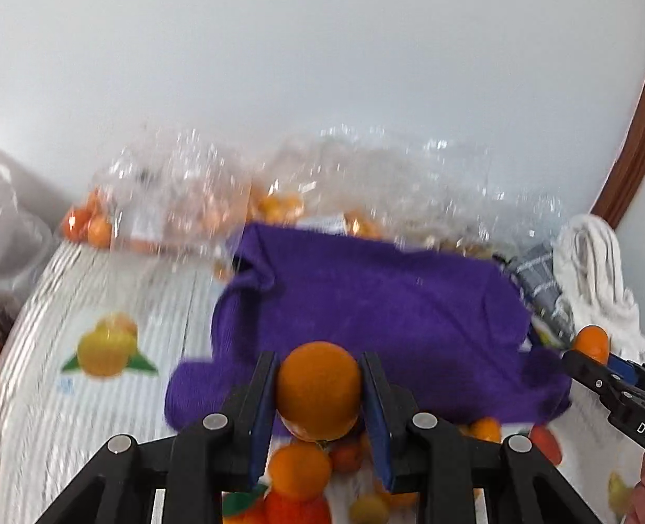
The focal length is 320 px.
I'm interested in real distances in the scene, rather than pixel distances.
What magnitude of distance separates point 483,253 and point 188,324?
0.413m

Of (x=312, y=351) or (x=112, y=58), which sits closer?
(x=312, y=351)

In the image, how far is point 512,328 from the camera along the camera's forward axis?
0.323 metres

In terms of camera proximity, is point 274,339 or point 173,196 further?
point 173,196

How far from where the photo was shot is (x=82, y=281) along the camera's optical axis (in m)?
0.257

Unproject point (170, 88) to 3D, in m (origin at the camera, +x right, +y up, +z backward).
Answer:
(-0.188, 0.219, -0.326)

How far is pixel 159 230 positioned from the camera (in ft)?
0.964

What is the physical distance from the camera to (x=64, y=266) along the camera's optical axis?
10.40 inches

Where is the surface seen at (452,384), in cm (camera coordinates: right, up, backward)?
(12.0, -11.2, -26.3)

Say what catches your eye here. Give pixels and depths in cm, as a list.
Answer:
- crumpled purple terry towel [375, 312]: 31.6 cm

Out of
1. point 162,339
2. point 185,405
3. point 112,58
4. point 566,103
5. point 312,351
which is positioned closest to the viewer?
point 312,351

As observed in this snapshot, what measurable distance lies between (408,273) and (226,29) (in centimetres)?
36.9

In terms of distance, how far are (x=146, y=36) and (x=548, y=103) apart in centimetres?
59.2

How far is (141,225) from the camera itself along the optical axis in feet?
0.948

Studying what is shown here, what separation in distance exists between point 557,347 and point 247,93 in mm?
528

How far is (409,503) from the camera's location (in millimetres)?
169

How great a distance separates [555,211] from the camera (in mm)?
400

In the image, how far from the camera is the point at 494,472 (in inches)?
2.30
